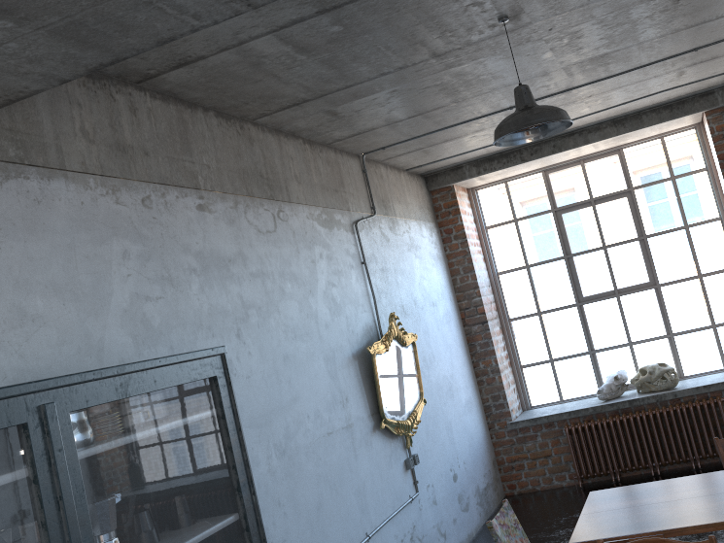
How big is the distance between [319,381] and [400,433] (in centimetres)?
135

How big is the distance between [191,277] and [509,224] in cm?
652

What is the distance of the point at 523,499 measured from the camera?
9726mm

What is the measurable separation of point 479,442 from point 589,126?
12.3 ft

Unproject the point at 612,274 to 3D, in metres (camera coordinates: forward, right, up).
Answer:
(10.38, 3.03, -0.03)

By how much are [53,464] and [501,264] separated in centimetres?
854

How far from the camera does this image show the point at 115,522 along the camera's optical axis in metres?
3.09

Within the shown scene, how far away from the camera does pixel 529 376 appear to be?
35.4ft

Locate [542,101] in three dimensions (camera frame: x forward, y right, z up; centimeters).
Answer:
(783, 166, 156)

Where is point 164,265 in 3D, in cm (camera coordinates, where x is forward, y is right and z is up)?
(478, -109, 3)

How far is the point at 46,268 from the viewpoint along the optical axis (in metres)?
3.91

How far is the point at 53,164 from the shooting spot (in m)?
4.12

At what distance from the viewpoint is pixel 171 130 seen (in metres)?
5.19

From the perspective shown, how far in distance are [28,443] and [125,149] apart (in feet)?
7.47

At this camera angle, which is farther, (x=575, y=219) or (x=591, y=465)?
(x=575, y=219)

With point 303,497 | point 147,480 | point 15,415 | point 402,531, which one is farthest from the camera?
point 402,531

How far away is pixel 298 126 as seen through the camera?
265 inches

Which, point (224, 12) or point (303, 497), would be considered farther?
point (303, 497)

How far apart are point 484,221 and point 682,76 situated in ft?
11.2

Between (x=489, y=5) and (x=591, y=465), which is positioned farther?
(x=591, y=465)

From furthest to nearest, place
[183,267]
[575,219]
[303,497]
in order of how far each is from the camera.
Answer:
[575,219] → [303,497] → [183,267]

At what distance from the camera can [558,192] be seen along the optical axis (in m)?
10.6

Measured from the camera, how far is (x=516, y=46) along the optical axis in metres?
5.92
